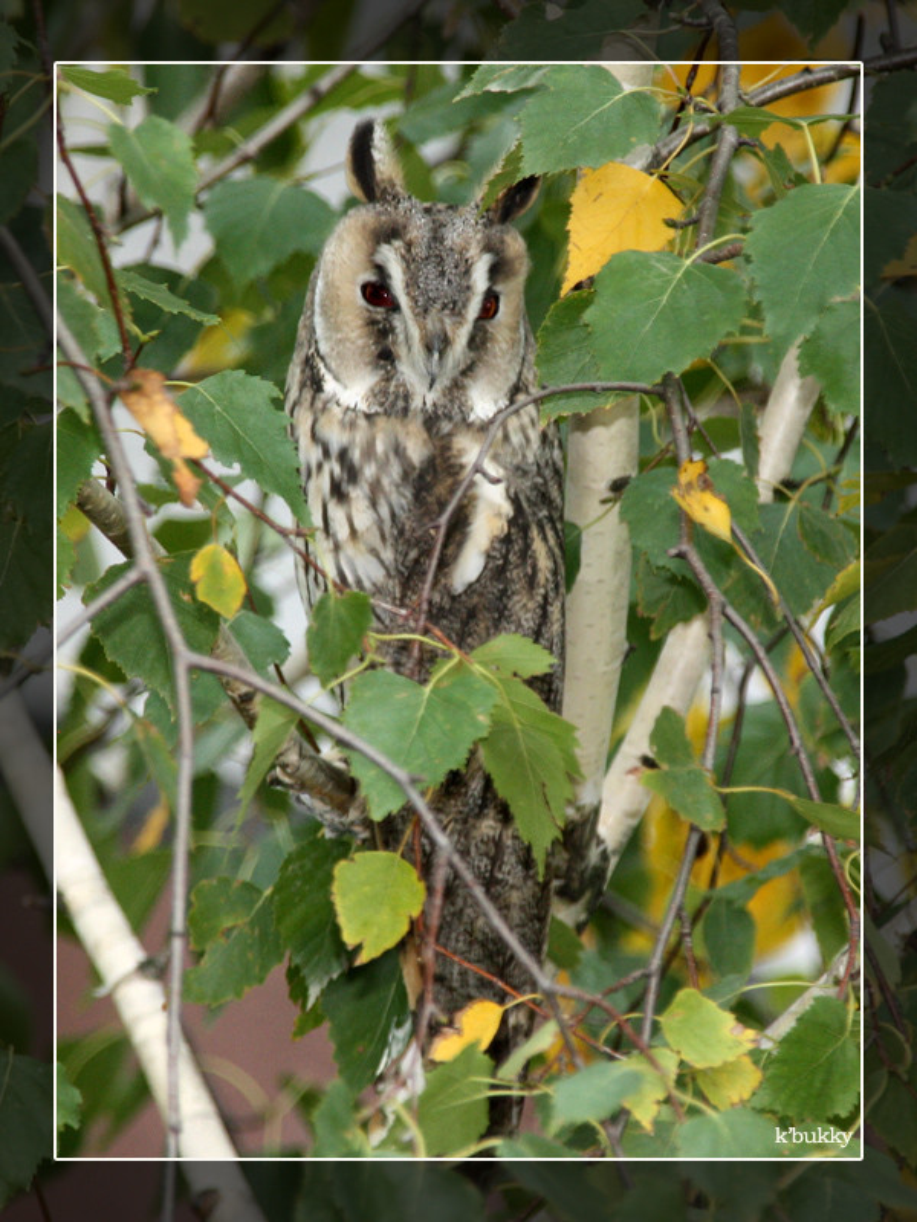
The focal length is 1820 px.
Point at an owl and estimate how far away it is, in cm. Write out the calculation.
Pixel: (393, 489)
Endpoints: (370, 122), (508, 1123)
Apparent size = √((508 - 370)² + (1123 - 122)²) = 1010 px
Real size ≈ 38.0 cm
Distance from the camera = focal length × real size / apparent size = 1820 × 38.0 / 1010 = 68.5 cm
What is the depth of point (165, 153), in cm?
54.3
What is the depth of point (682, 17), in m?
0.615
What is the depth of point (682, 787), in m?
0.584
